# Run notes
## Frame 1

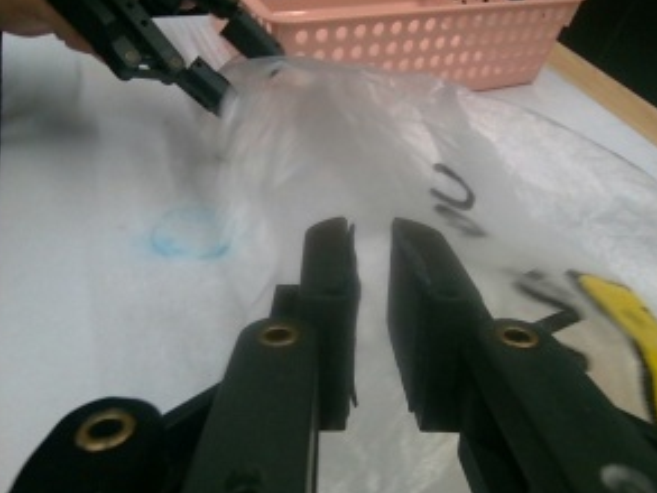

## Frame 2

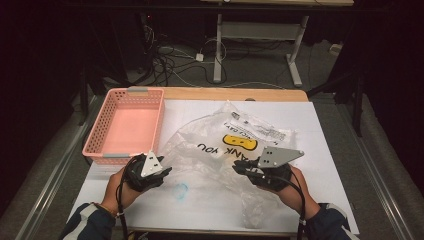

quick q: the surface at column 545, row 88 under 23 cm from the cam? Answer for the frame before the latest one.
No
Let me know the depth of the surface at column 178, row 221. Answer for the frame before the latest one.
~29.6 cm
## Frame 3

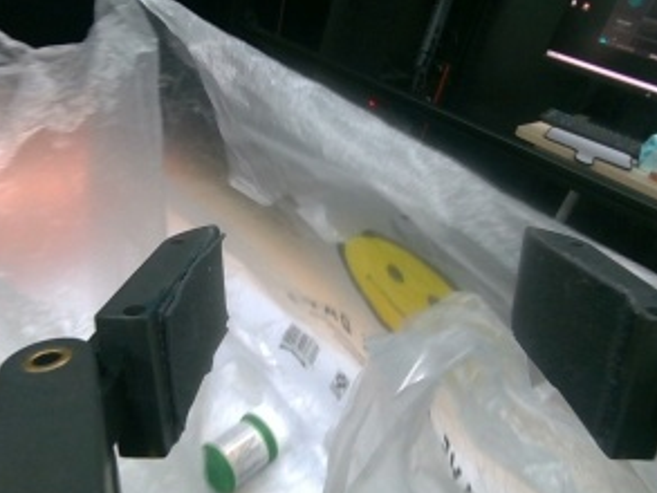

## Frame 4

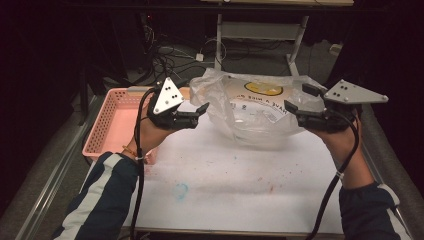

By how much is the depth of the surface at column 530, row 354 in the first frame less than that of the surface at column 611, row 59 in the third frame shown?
126.5 cm
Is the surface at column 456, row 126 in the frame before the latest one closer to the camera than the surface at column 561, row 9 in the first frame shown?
No
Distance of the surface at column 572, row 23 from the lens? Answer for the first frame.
~131.5 cm
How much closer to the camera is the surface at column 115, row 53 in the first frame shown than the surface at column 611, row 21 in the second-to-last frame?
107.3 cm
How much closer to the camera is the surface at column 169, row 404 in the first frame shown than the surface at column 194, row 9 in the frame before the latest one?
118.3 cm
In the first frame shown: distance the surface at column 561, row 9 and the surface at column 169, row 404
~42.3 cm
